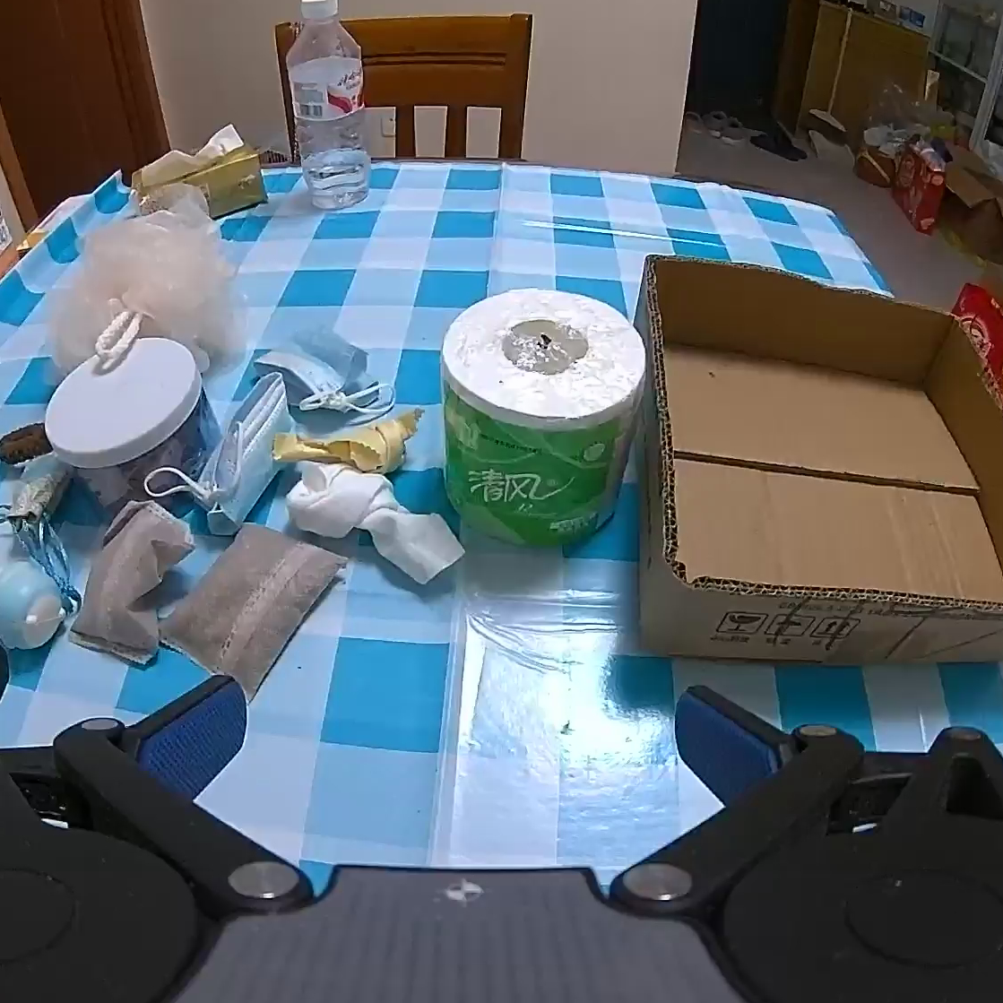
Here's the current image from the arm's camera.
Q1. As the camera sees it, on which side, left or right, is the blue face mask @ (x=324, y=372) free to be touched without a sideways swipe also catching the toilet paper roll?
(A) right (B) left
A1. (B) left

Q2. After flipping this image so top swaps with bottom, is the cardboard box @ (x=842, y=489) on the left or right?
(A) left (B) right
A2. (B) right

Q3. Suppose the toilet paper roll and the blue face mask swapped positions. From the camera's view, which side of the blue face mask would the toilet paper roll sit on, left or right?
(A) right (B) left
A3. (B) left

